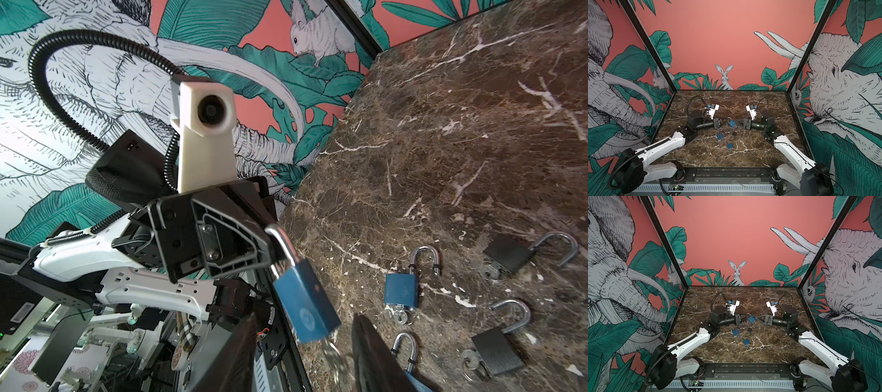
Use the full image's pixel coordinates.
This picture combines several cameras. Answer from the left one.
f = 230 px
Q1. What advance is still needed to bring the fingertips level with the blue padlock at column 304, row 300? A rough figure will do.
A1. 2 cm

